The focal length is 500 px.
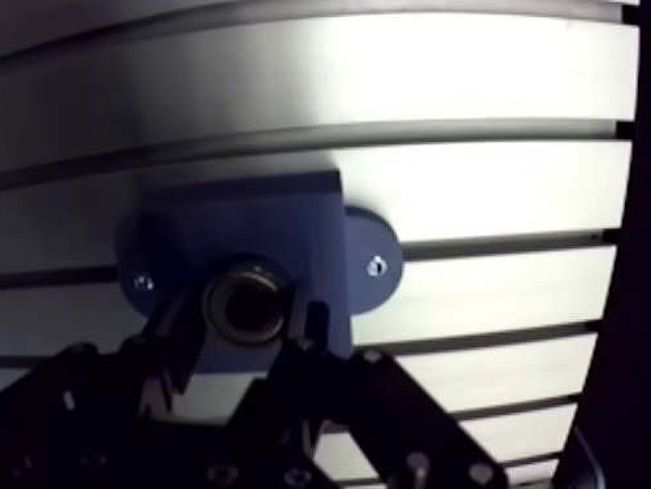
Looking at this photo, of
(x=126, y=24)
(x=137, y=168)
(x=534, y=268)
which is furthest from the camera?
(x=534, y=268)

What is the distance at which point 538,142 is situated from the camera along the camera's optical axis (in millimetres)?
184

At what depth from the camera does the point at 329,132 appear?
187 mm

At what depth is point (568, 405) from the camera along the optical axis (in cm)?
24.8

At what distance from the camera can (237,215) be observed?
0.171 m

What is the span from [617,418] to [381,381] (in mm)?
1962

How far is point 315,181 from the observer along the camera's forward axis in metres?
0.179

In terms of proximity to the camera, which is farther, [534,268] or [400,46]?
[534,268]

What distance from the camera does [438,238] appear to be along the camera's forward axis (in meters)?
0.201

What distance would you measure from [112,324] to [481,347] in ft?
0.579

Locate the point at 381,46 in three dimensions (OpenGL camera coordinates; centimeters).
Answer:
(2.0, 7.1, -16.9)

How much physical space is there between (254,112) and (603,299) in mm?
183

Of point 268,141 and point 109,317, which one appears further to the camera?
point 109,317

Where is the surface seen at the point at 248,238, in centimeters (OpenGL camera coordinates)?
(-2.7, 0.2, -17.4)

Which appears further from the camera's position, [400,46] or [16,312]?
[16,312]

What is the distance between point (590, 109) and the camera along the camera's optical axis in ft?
0.580

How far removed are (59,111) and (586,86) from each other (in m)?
0.212

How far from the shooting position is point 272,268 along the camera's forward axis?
176 mm

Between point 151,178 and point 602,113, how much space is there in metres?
0.185

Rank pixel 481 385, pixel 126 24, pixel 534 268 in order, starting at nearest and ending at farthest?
pixel 126 24
pixel 534 268
pixel 481 385

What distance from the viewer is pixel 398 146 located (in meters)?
0.185

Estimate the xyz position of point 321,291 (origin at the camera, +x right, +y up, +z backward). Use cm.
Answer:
(-0.1, -1.7, -18.3)

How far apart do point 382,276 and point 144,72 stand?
0.122m
